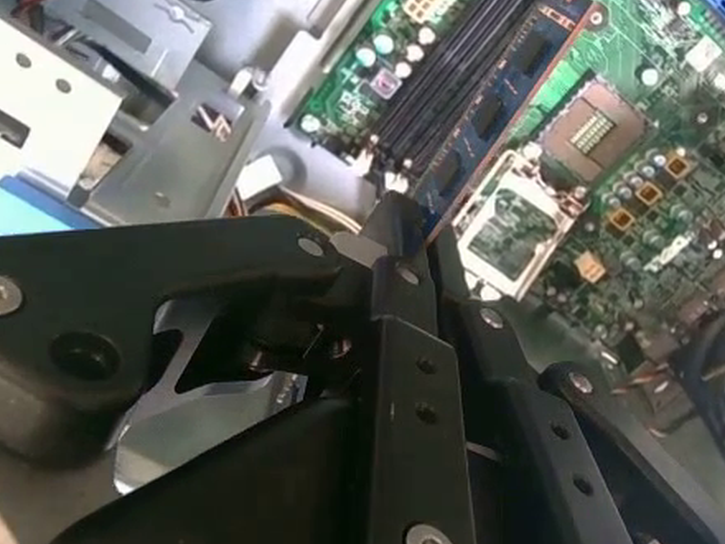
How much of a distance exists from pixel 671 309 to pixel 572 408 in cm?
29.4

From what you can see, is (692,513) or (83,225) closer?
(692,513)

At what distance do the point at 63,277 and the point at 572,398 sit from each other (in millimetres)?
79

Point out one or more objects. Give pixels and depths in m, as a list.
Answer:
- ram (513, 81): 0.134 m

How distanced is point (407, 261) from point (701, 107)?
247 mm

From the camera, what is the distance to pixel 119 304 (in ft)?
0.258

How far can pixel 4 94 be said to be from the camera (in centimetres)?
16.1

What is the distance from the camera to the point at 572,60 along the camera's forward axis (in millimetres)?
294

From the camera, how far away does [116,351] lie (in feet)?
0.238

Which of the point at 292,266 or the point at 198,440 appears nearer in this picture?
the point at 292,266

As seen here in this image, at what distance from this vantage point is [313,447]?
79 millimetres

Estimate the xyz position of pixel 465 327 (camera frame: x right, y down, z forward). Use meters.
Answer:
(0.018, 0.010, 0.116)

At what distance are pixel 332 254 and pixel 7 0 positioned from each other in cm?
21.0

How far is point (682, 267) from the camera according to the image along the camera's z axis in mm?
352

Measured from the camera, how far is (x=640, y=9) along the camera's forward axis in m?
0.281

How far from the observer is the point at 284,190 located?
13.27 inches

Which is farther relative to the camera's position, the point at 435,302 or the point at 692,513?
the point at 435,302

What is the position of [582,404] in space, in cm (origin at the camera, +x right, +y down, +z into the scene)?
(3.7, 2.2, 10.7)
